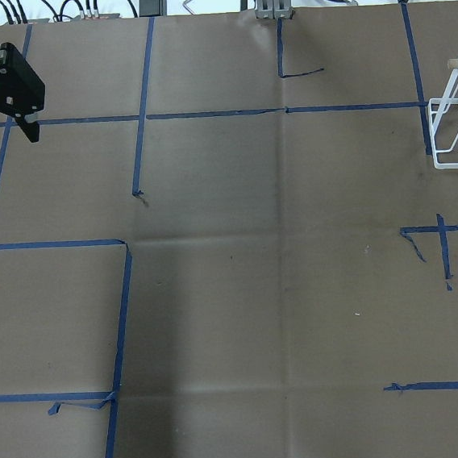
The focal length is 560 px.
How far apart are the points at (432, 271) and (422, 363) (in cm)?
14.1
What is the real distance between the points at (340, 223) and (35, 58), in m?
0.666
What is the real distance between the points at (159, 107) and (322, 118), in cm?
29.0
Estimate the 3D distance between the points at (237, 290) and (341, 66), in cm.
46.3
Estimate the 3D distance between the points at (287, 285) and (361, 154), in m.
0.262
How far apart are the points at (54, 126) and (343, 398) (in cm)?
67.7
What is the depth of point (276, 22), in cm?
105.4
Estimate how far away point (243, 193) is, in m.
0.918
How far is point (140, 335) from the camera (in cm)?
83.1
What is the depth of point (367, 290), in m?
0.838
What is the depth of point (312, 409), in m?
0.773
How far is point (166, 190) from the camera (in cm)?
93.5
